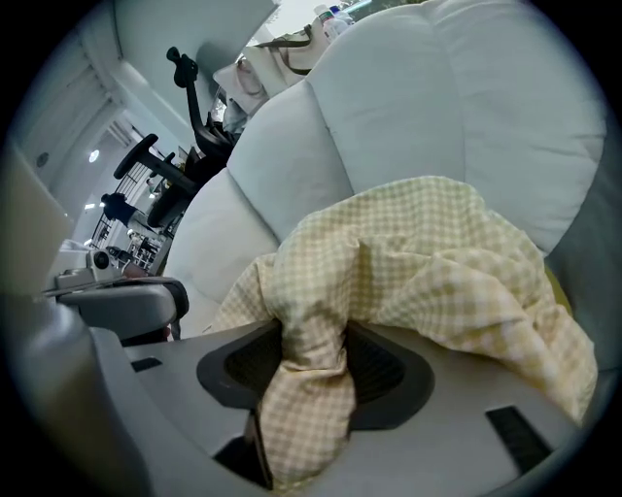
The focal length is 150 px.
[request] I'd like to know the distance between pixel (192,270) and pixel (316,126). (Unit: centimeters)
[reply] Pixel (192,270) and pixel (316,126) sit about 29.2 centimeters from each other.
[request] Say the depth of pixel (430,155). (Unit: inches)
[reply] The distance between the lens and pixel (430,155) is 4.6 inches.
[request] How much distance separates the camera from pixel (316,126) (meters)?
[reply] The depth of pixel (316,126) is 0.192 meters.
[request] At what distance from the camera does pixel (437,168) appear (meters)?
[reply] The depth of pixel (437,168) is 0.116 meters.
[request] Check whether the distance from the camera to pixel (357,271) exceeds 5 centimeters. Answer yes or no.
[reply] yes
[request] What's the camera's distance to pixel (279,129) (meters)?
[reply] Seen from the camera, pixel (279,129) lies at a depth of 0.201 meters.
